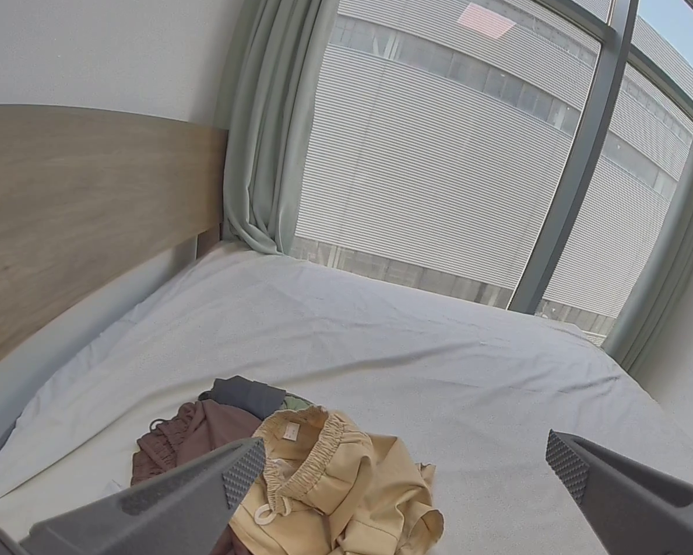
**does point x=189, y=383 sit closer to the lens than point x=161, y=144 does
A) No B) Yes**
B) Yes

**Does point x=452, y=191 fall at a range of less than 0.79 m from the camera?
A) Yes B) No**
B) No

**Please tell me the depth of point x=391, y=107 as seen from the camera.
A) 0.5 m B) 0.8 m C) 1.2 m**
C) 1.2 m

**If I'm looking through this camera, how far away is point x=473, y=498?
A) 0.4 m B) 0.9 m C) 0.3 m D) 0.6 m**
A) 0.4 m

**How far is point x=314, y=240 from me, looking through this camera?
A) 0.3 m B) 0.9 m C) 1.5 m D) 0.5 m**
C) 1.5 m

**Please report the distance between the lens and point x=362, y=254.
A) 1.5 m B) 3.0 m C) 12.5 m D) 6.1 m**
A) 1.5 m

